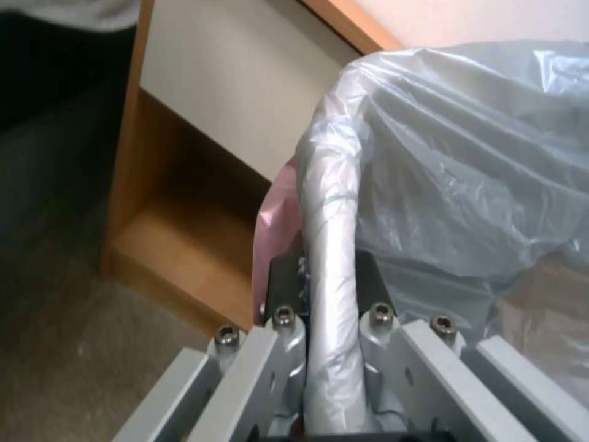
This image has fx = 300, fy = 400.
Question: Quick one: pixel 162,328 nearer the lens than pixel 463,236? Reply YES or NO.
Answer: NO

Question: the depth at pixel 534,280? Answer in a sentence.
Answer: It's roughly 7.3 inches from the lens.

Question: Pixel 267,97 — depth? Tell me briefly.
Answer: 13.0 inches from the camera.

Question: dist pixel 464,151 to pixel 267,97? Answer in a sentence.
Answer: They're about 8.9 inches apart.

